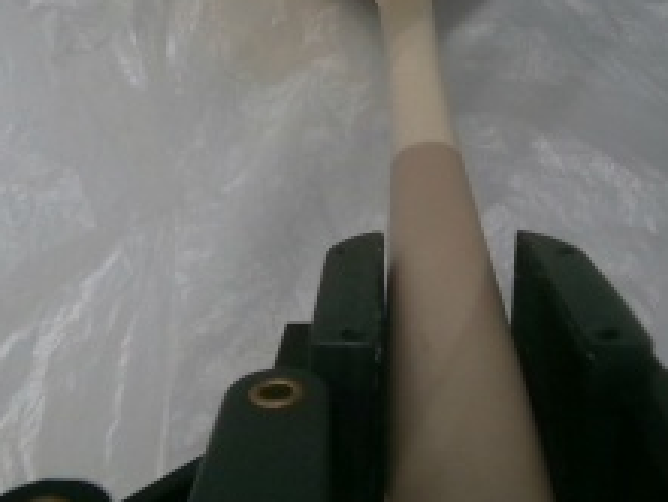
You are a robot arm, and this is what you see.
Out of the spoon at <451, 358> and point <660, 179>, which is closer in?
spoon at <451, 358>
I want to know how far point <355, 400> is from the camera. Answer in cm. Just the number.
7.2
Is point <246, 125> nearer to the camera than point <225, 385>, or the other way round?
point <225, 385>
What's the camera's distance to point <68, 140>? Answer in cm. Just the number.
20.3
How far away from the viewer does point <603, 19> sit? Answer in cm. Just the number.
21.8
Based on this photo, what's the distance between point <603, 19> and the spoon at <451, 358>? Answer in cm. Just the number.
18.3
